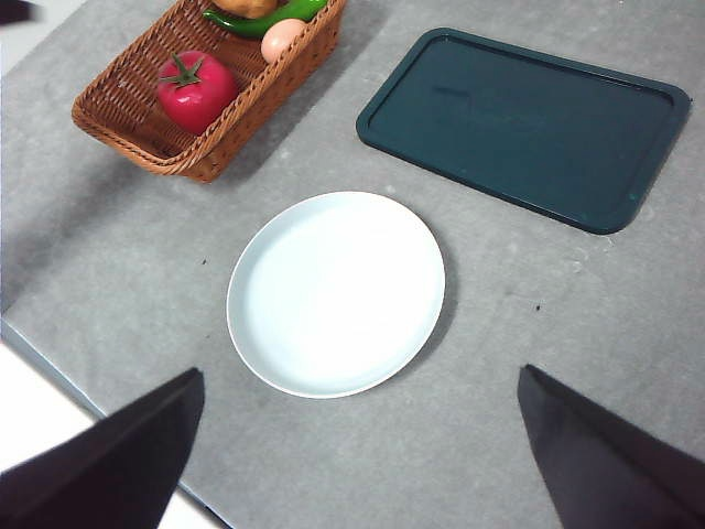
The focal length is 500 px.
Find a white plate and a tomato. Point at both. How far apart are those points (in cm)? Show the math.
White plate: pixel (336, 287), depth ≈ 42.2 cm
Tomato: pixel (196, 87), depth ≈ 47.4 cm
Difference in the image plane ≈ 23.1 cm
Depth difference = 47.4 − 42.2 = 5.2 cm
Total distance = √(difference in the image plane² + depth difference²) = √(23.1² + 5.2²) = 23.7 cm
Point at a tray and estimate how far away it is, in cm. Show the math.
Pixel: (564, 138)
Edges: (395, 69), (658, 168)
Size in the image = √((658 − 395)² + (168 − 69)²) = 281 px
Physical size ≈ 26.3 cm
Depth = focal length × physical size ÷ size in the image = 500 × 26.3 ÷ 281 = 46.8 cm
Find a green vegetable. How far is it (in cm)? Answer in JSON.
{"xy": [243, 28], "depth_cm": 56.6}
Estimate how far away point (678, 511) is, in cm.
6.9
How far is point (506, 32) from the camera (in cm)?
51.4
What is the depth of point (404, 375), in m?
0.38
